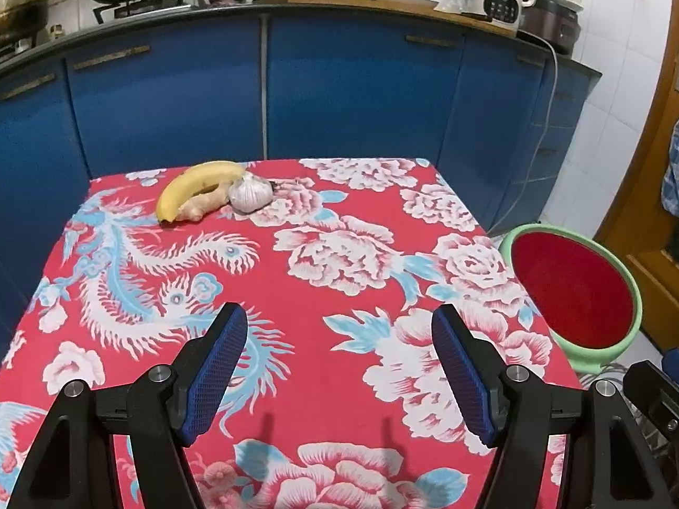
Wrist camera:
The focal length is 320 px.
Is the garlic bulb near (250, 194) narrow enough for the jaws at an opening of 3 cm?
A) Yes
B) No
B
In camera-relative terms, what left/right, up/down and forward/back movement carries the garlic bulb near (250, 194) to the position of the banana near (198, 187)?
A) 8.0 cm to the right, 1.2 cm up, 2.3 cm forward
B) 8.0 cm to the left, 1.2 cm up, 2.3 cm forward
B
